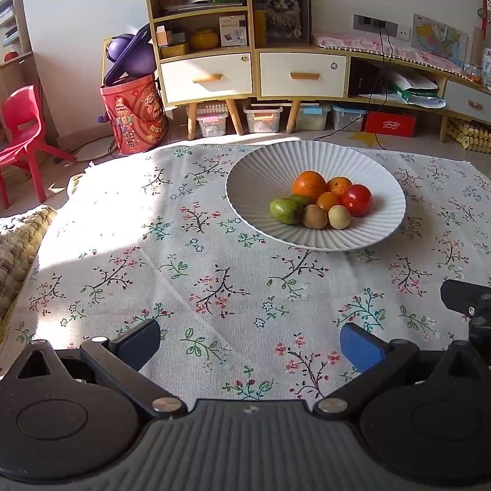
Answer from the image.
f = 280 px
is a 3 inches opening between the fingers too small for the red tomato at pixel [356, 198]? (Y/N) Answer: N
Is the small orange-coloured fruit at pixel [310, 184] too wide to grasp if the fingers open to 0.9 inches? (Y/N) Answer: Y
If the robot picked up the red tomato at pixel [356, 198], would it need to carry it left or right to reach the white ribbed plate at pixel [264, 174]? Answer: left
